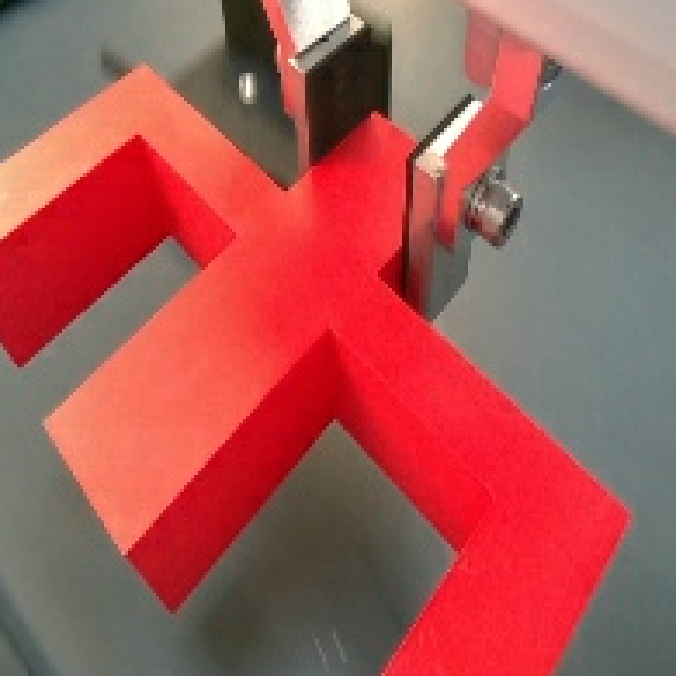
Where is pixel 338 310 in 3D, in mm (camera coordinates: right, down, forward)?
(0, -5, 125)

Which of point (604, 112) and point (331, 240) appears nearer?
point (331, 240)

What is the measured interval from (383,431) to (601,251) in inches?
6.80

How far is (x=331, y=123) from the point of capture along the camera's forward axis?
0.147 m

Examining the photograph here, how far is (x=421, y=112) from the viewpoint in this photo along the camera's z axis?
0.993ft

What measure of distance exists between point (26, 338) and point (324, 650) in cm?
11.8

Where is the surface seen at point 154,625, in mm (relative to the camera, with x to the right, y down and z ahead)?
(-62, 73, 181)

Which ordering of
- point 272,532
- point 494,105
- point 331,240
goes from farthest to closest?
point 272,532
point 331,240
point 494,105

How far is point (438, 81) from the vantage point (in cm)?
31.6

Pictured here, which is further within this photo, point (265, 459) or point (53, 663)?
point (53, 663)

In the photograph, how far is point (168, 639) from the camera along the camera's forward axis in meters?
0.178

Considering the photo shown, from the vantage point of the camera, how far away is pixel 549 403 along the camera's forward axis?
21.3 cm

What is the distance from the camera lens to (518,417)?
4.34 inches

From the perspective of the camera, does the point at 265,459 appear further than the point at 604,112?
No

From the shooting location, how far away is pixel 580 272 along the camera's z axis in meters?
0.244

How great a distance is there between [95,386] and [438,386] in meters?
0.074

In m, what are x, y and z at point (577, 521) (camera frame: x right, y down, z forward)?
(0.045, 0.026, 0.099)

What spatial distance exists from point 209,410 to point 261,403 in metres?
0.011

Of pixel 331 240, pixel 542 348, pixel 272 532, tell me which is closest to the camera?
pixel 331 240

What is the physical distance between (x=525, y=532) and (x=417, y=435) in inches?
1.06

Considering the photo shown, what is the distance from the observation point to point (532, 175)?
0.275 metres

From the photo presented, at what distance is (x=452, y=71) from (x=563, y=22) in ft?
0.881

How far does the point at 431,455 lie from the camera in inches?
4.51
